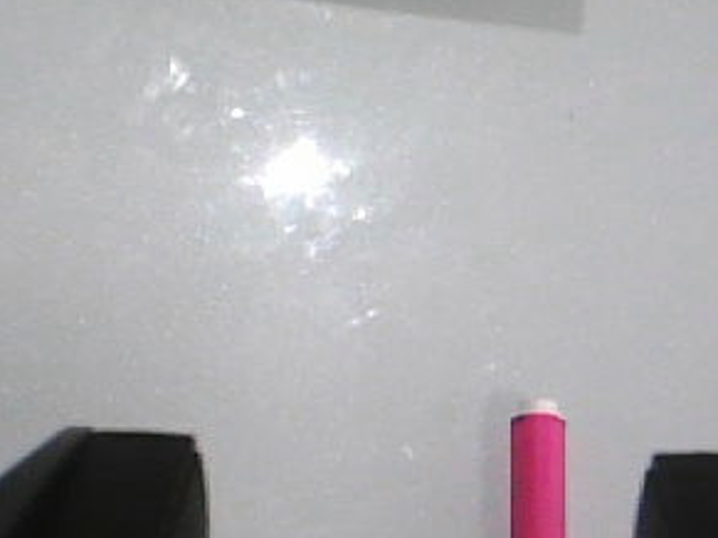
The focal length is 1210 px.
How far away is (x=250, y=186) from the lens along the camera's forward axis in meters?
0.378

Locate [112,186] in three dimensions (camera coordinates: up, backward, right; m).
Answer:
(0.026, -0.379, -0.076)

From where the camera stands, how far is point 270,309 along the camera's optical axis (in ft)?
1.188

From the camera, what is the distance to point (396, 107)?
0.387 m

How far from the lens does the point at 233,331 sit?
0.360m

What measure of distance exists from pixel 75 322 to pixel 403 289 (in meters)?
0.097

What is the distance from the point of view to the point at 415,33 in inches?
15.64

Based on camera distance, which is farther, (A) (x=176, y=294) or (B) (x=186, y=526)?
(A) (x=176, y=294)

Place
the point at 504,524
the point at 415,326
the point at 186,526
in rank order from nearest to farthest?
1. the point at 186,526
2. the point at 504,524
3. the point at 415,326

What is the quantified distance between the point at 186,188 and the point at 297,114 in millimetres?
42

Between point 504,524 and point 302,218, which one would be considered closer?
point 504,524

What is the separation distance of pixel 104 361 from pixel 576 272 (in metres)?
0.142

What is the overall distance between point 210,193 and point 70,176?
44mm

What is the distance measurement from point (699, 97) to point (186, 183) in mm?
166

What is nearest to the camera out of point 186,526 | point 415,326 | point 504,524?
point 186,526

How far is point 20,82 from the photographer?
39.3 centimetres

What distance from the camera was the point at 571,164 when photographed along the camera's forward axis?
378mm

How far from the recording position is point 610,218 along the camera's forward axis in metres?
0.370

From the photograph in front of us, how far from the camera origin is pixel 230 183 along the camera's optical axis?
1.240 feet

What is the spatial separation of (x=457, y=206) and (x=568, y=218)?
35 mm

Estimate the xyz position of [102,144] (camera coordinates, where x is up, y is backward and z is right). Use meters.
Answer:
(0.039, -0.384, -0.080)

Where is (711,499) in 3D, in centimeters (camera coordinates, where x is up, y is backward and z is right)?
(-2.0, -10.3, 3.0)

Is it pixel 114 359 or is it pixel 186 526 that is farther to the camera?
pixel 114 359
